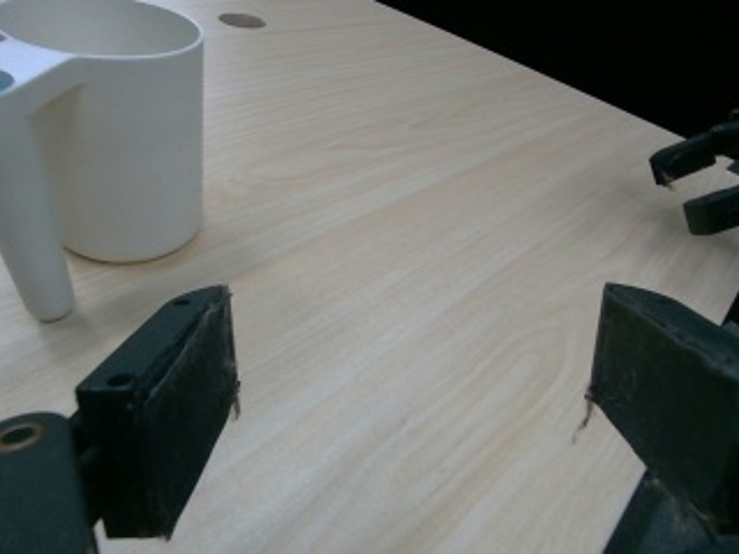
Taking depth into account, the cup @ (x=125, y=128) and point (x=153, y=234) are 2.1 inches apart.
Point (x=513, y=271) lies at a distance from point (x=88, y=144) of about 8.6 inches.
Ranking the cup @ (x=125, y=128) and point (x=453, y=368) by depth, the farther comes out as point (x=453, y=368).
From the camera, point (x=444, y=42) is more distant than point (x=153, y=234) by 15.3 inches.
In this photo, of point (x=428, y=171) and point (x=513, y=271), the one closer to the camera is point (x=513, y=271).
Of point (x=539, y=102) and point (x=88, y=144), the one sitting further away is point (x=539, y=102).
